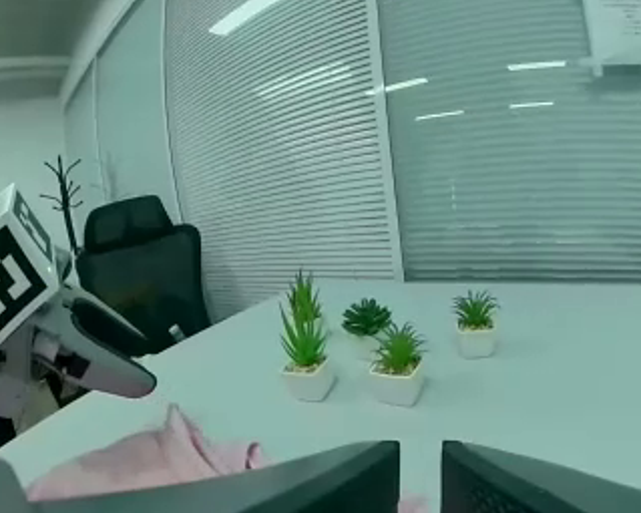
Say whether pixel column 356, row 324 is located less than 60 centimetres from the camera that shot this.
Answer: Yes
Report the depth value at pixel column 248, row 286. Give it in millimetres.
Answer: I'd estimate 1312 millimetres.
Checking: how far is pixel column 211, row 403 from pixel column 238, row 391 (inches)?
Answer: Around 1.6 inches.
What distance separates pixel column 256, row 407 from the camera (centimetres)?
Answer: 37.9 centimetres from the camera.
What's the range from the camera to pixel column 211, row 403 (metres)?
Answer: Its depth is about 0.412 metres.
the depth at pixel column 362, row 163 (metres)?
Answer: I'd say 0.860 metres.
